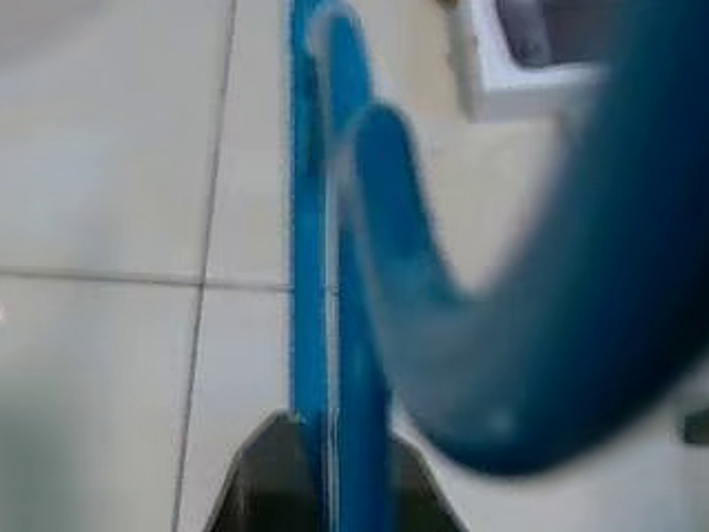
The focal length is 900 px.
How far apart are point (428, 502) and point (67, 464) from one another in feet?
2.27

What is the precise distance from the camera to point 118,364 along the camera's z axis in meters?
0.75

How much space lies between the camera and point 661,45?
7.2cm

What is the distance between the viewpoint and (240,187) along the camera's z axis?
32.06 inches

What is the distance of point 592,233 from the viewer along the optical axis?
0.234 ft

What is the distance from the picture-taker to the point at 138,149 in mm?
823

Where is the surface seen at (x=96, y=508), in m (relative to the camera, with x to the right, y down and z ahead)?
(-0.210, 0.198, 0.704)

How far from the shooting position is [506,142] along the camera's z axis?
84.0 cm

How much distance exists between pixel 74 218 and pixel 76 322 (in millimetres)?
99

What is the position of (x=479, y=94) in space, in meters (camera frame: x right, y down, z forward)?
(0.107, -0.148, 0.815)

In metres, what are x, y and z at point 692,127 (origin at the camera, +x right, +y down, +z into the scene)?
(0.025, -0.010, 0.071)

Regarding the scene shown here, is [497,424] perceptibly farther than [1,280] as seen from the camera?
No

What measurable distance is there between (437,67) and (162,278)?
0.32m

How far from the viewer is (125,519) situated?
0.70 meters

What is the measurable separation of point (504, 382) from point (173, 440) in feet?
2.26

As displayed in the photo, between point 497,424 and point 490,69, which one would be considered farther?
point 490,69

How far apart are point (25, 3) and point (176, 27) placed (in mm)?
155

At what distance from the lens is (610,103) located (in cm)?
7.3

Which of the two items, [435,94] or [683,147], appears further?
[435,94]

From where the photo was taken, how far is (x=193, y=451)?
0.72 m
